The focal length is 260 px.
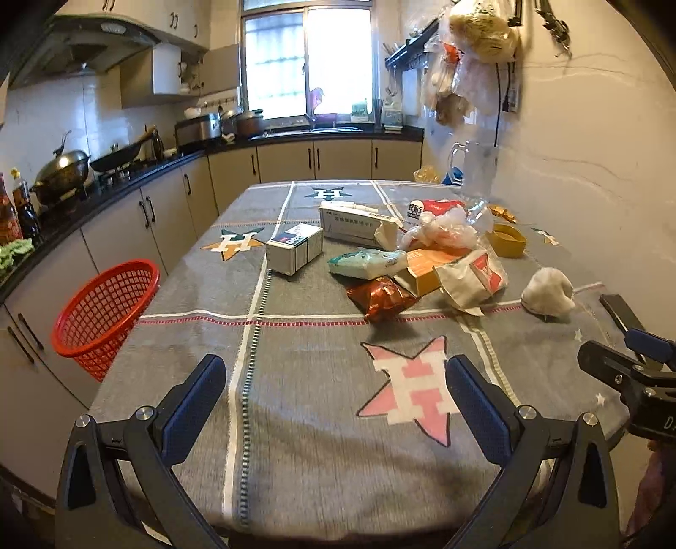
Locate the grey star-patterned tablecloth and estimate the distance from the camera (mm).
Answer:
(304, 380), 186 mm

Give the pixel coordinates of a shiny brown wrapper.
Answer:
(382,298)

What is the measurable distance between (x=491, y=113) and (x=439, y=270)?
0.828 meters

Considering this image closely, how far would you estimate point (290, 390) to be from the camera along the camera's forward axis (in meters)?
0.177

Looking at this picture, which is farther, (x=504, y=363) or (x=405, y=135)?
(x=405, y=135)

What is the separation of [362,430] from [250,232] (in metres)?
0.341

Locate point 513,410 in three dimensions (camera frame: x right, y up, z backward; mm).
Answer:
(58, -43, -63)

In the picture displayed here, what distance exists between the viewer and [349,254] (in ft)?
0.894

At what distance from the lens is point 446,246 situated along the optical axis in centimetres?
30.2

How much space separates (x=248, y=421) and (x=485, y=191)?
66.7 centimetres

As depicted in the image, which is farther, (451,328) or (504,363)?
(451,328)

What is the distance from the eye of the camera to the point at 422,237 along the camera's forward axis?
30.1cm

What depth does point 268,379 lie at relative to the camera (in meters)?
0.184

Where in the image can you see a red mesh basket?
(106, 313)

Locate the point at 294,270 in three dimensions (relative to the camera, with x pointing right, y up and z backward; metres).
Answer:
(-0.047, 0.012, -0.293)

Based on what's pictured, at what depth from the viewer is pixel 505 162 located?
0.685 m

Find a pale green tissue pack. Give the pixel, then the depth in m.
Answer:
[368,263], 0.242 m

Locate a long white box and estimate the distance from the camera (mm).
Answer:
(355, 222), 338 mm

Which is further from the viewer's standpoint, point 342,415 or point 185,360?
point 185,360

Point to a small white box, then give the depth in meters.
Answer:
(294, 251), 0.280 meters

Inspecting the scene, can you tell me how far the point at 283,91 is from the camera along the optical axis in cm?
173.9

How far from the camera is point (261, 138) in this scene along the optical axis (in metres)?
1.437

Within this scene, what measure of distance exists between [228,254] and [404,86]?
1931 mm
